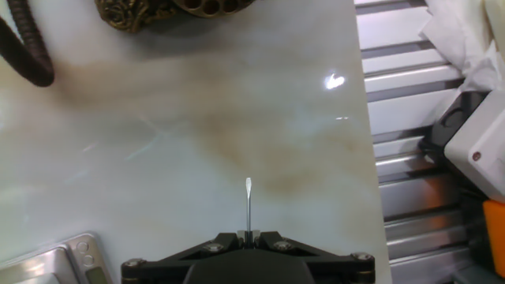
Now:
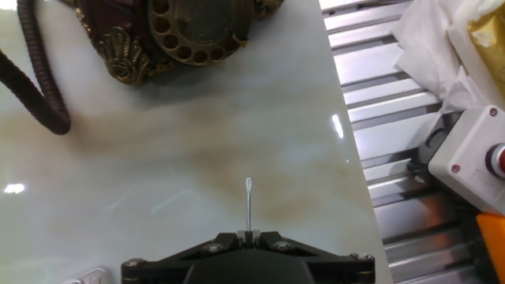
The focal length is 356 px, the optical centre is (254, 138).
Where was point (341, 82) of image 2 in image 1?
[361, 46]
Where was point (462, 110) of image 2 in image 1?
[487, 91]
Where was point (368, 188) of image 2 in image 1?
[376, 164]
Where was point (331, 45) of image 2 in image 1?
[355, 2]
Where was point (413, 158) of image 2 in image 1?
[426, 137]
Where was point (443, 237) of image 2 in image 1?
[442, 218]
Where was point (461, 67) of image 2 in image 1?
[492, 42]
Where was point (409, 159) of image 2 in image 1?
[422, 137]
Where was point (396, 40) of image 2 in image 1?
[426, 4]
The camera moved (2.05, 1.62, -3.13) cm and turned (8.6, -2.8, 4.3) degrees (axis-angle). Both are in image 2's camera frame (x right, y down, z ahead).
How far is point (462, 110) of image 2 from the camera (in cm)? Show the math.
In image 1: (487, 91)
Lens distortion: small
Corrected for the turn = (487, 91) rotated by (-8.6, 2.8, -4.3) degrees = (507, 126)
Parallax in x = 507 - 462 = 45 px
Pixels from centre = 507 - 254 = 253 px
Depth = (focal length * move right - pixels from centre * move ahead) / parallax = (356 * 2.05 - 253 * (-3.13)) / 45 = (729.8 - (-791.89)) / 45 = 1521.69 / 45 = 33.8 cm
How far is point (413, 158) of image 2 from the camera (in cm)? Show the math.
In image 1: (426, 137)
Lens distortion: small
Corrected for the turn = (426, 137) rotated by (-8.6, 2.8, -4.3) degrees = (451, 177)
Parallax in x = 451 - 413 = 38 px
Pixels from centre = 451 - 254 = 197 px
Depth = (focal length * move right - pixels from centre * move ahead) / parallax = (356 * 2.05 - 197 * (-3.13)) / 38 = (729.8 - (-616.61)) / 38 = 1346.41 / 38 = 35.4 cm
